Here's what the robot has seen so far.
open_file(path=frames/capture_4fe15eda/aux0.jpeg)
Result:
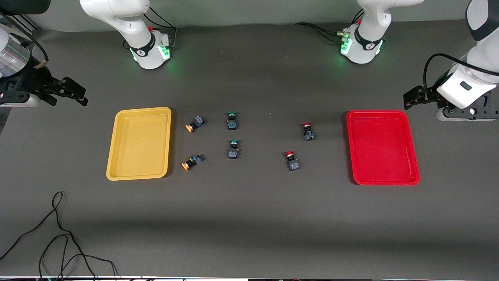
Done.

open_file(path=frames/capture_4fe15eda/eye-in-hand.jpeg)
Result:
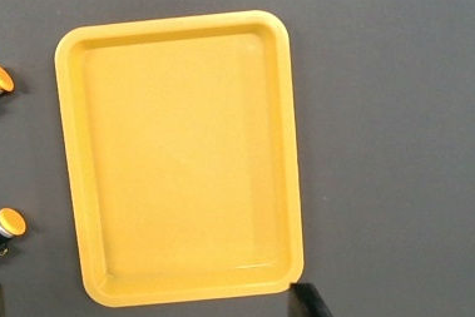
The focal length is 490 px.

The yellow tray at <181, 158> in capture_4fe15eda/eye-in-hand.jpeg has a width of 10.5 inches.
